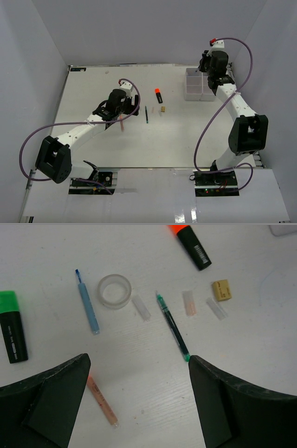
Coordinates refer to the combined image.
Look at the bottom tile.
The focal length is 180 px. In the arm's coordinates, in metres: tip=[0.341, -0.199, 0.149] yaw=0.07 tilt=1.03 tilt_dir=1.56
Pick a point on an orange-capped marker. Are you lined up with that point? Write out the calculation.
Orange-capped marker: pixel (191, 244)
Going straight down, the gripper lands at: (131, 361)
Offset right in the picture ≈ 0.096 m
Offset up in the picture ≈ 0.190 m
Picture right, in the arm's axes = (cos(yaw), sin(yaw)) = (cos(0.07), sin(0.07)) = (0.998, 0.070)
Picture up, in the arm's axes = (-sin(yaw), cos(yaw)) = (-0.070, 0.998)
Move = offset right · picture right + offset up · picture up = 0.096 · (0.998, 0.070) + 0.190 · (-0.070, 0.998) = (0.083, 0.196) m
Target = tip + move = (0.341, -0.199) + (0.083, 0.196) = (0.424, -0.003) m
Length of the move = √(0.083² + 0.196²) = 0.213 m
Lined up (within 0.02 m)? 0.213 ≥ 0.02, so no
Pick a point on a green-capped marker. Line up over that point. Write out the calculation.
Green-capped marker: pixel (12, 333)
Going straight down, the gripper lands at: (131, 361)
Offset right in the picture ≈ -0.170 m
Offset up in the picture ≈ 0.039 m
Picture right, in the arm's axes = (cos(yaw), sin(yaw)) = (cos(0.07), sin(0.07)) = (0.998, 0.070)
Picture up, in the arm's axes = (-sin(yaw), cos(yaw)) = (-0.070, 0.998)
Move = offset right · picture right + offset up · picture up = -0.170 · (0.998, 0.070) + 0.039 · (-0.070, 0.998) = (-0.172, 0.027) m
Target = tip + move = (0.341, -0.199) + (-0.172, 0.027) = (0.169, -0.172) m
Length of the move = √((-0.172)² + 0.027²) = 0.174 m
Lined up to begin with (within 0.02 m)? 0.174 ≥ 0.02, so no
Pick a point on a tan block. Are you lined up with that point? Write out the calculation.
Tan block: pixel (220, 289)
Going straight down, the gripper lands at: (131, 361)
Offset right in the picture ≈ 0.143 m
Offset up in the picture ≈ 0.116 m
Picture right, in the arm's axes = (cos(yaw), sin(yaw)) = (cos(0.07), sin(0.07)) = (0.998, 0.070)
Picture up, in the arm's axes = (-sin(yaw), cos(yaw)) = (-0.070, 0.998)
Move = offset right · picture right + offset up · picture up = 0.143 · (0.998, 0.070) + 0.116 · (-0.070, 0.998) = (0.135, 0.126) m
Target = tip + move = (0.341, -0.199) + (0.135, 0.126) = (0.476, -0.073) m
Length of the move = √(0.135² + 0.126²) = 0.185 m
Lined up (within 0.02 m)? 0.185 ≥ 0.02, so no
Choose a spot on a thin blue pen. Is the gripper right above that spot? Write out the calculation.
Thin blue pen: pixel (87, 301)
Going straight down, the gripper lands at: (131, 361)
Offset right in the picture ≈ -0.068 m
Offset up in the picture ≈ 0.090 m
Picture right, in the arm's axes = (cos(yaw), sin(yaw)) = (cos(0.07), sin(0.07)) = (0.998, 0.070)
Picture up, in the arm's axes = (-sin(yaw), cos(yaw)) = (-0.070, 0.998)
Move = offset right · picture right + offset up · picture up = -0.068 · (0.998, 0.070) + 0.090 · (-0.070, 0.998) = (-0.074, 0.085) m
Target = tip + move = (0.341, -0.199) + (-0.074, 0.085) = (0.267, -0.114) m
Length of the move = √((-0.074)² + 0.085²) = 0.113 m
Lined up (within 0.02 m)? 0.113 ≥ 0.02, so no
